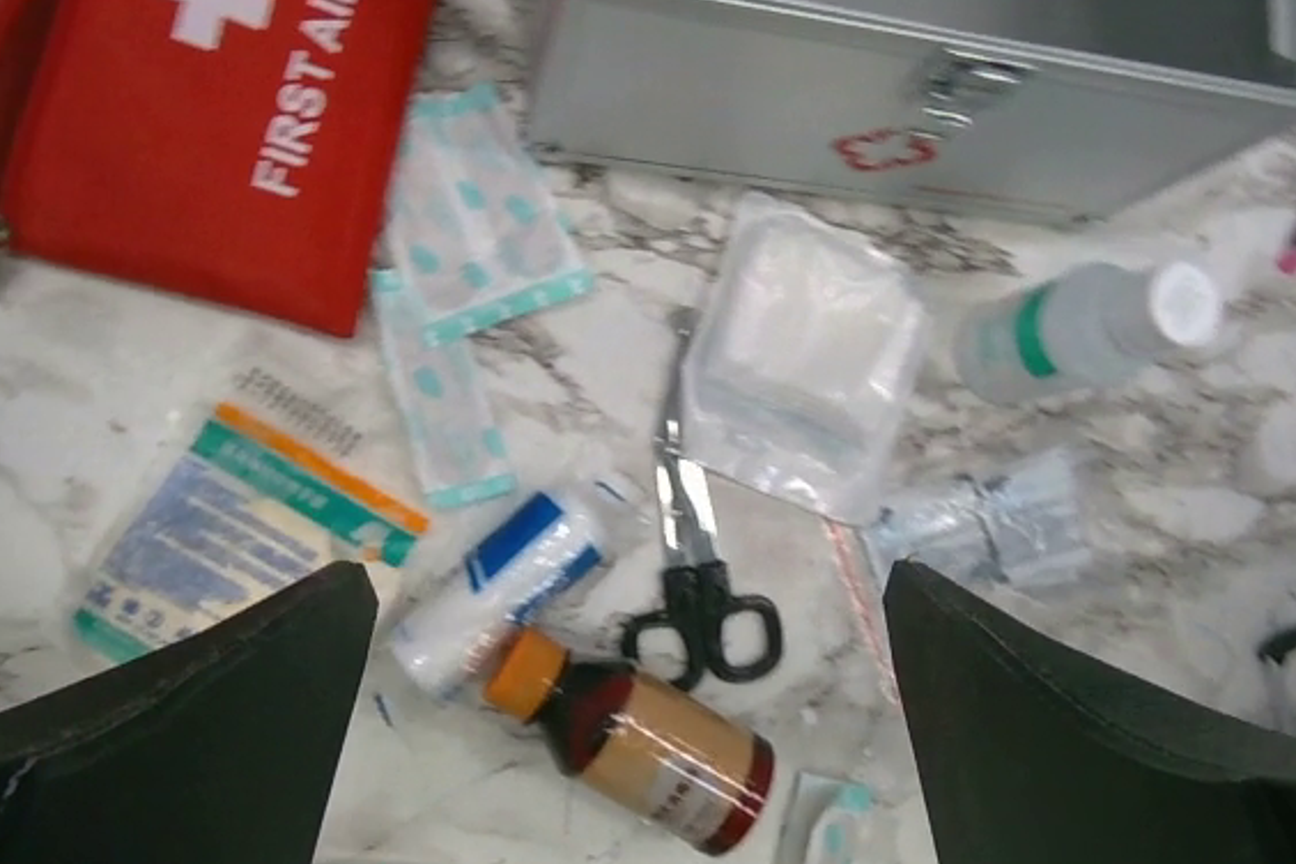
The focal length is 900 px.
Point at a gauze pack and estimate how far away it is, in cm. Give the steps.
Location: (481, 240)
Edges: (431, 94), (511, 319)
Apparent size = √((511 - 431)² + (319 - 94)²) = 239 px
True size ≈ 9.0 cm
Depth = focal length · true size / apparent size = 900 · 9.0 / 239 = 33.9 cm
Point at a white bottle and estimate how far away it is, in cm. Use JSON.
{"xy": [1104, 320], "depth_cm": 30.8}
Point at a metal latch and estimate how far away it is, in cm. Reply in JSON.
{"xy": [961, 83], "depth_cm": 26.4}
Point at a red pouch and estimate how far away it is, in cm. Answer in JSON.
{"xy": [180, 102], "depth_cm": 29.0}
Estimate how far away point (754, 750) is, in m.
0.309
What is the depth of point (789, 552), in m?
0.357
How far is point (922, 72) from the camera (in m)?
0.268
